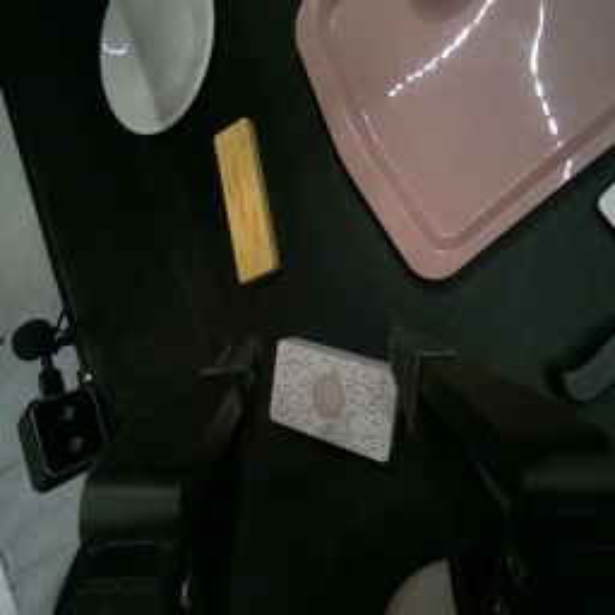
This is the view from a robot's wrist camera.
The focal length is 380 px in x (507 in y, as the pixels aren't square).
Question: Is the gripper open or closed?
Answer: Open, around a patterned block

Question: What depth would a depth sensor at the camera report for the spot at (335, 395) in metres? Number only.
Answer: 0.205

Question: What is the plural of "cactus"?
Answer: Cacti or cactuses

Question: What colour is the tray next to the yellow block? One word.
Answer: Pink

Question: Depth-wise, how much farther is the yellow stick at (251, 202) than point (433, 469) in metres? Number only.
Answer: 0.120

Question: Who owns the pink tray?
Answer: Can't tell from the photo

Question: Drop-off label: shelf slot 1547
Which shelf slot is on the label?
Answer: Slot 1547

